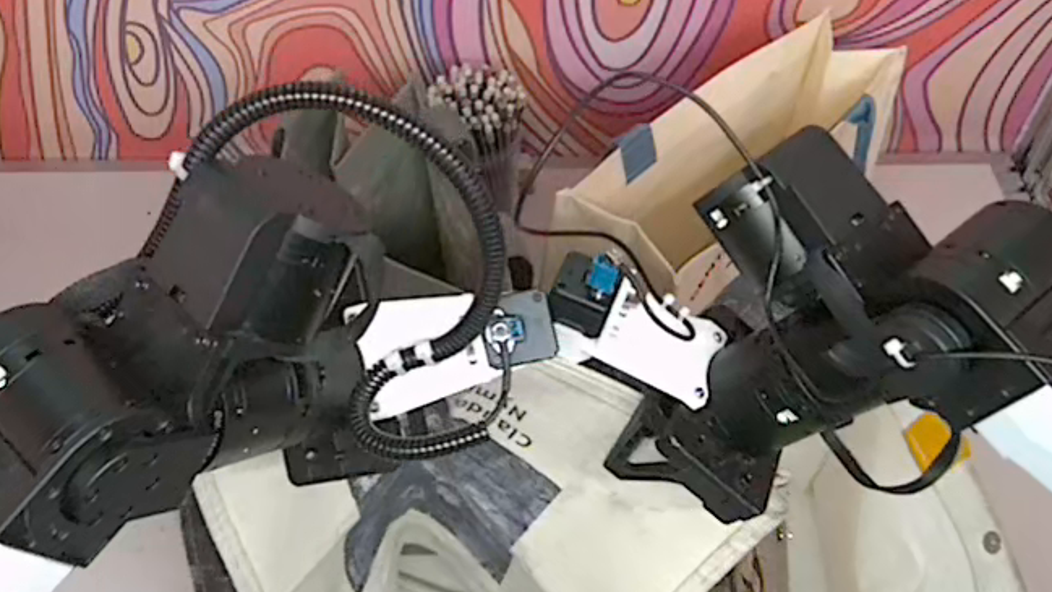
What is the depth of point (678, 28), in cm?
115.8
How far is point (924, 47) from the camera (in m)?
1.159
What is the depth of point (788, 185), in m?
0.508
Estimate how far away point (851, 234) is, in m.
0.509
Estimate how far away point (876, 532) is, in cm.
80.5
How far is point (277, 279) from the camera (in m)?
0.434
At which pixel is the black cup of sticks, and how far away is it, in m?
(482, 104), 1.019 m
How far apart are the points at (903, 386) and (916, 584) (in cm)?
36.5
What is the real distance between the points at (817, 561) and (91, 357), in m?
0.699
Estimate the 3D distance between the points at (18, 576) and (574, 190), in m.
0.566
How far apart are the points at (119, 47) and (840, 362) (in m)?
0.859
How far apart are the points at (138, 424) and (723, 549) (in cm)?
38.2
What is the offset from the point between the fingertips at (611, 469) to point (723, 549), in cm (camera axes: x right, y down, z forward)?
5.8, 4.0, -2.2
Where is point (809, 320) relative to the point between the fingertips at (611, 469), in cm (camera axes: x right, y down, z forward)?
6.9, -9.0, -13.3
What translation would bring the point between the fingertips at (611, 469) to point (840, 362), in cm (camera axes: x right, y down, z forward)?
6.4, -7.4, -18.7
